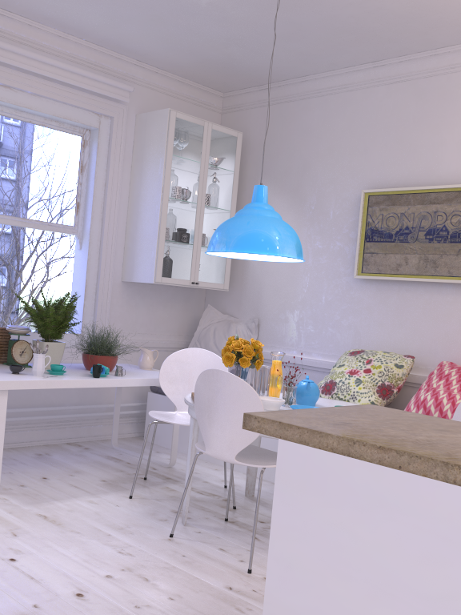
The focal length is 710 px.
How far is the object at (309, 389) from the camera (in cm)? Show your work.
Edge pixels: (307, 375), (307, 406)
Physical size ~ 16.9 cm
Apparent size = 406 - 375 = 31 px
Distance from the camera = focal length * physical size / apparent size = 710 * 16.9 / 31 = 387.1 cm
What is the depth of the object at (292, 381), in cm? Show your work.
Edge pixels: (294, 356), (293, 404)
Physical size ~ 25.4 cm
Apparent size = sqrt((294 - 293)**2 + (404 - 356)**2) = 48 px
Distance from the camera = focal length * physical size / apparent size = 710 * 25.4 / 48 = 375.7 cm
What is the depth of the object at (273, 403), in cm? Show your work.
Edge pixels: (261, 402), (284, 402)
Physical size ~ 11.7 cm
Apparent size = 284 - 261 = 23 px
Distance from the camera = focal length * physical size / apparent size = 710 * 11.7 / 23 = 361.2 cm
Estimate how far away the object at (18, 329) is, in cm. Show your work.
Edge pixels: (6, 329), (30, 330)
Physical size ~ 15.5 cm
Apparent size = sqrt((30 - 6)**2 + (330 - 329)**2) = 24 px
Distance from the camera = focal length * physical size / apparent size = 710 * 15.5 / 24 = 458.5 cm
